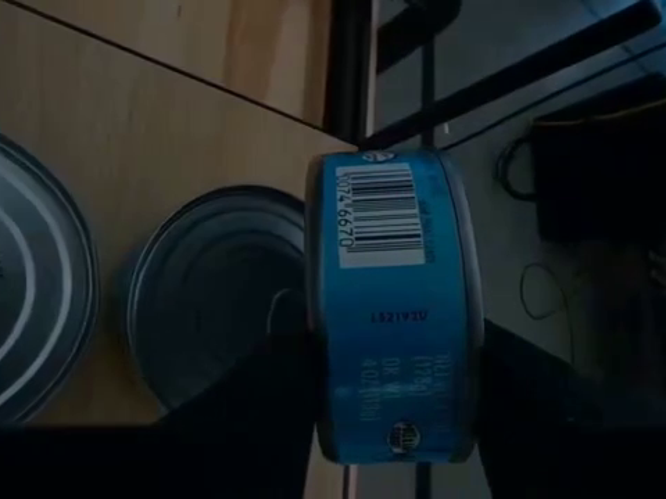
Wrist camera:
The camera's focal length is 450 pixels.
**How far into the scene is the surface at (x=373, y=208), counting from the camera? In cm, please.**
9.3 centimeters

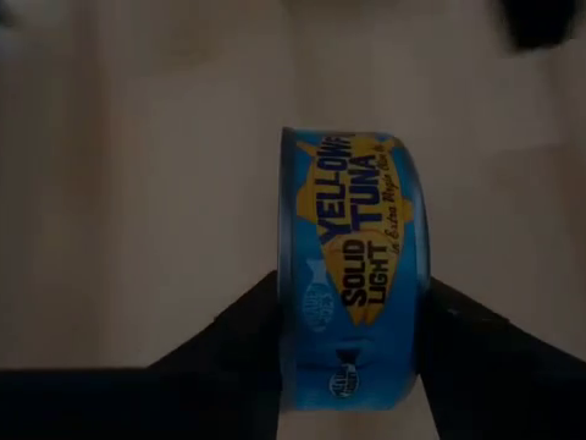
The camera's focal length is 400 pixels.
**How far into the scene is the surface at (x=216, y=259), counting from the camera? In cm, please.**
20.4 centimeters

